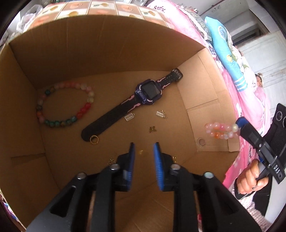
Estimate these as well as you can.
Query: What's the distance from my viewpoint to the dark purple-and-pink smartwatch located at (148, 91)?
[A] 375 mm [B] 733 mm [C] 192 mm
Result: [C] 192 mm
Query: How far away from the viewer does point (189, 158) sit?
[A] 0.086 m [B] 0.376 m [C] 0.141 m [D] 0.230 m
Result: [D] 0.230 m
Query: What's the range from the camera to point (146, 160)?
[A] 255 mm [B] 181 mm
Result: [B] 181 mm
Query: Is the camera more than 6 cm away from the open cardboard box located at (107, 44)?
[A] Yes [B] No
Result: [A] Yes
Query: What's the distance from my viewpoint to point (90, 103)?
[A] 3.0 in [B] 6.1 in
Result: [B] 6.1 in
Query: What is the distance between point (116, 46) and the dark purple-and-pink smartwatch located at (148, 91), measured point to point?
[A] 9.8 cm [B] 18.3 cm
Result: [A] 9.8 cm
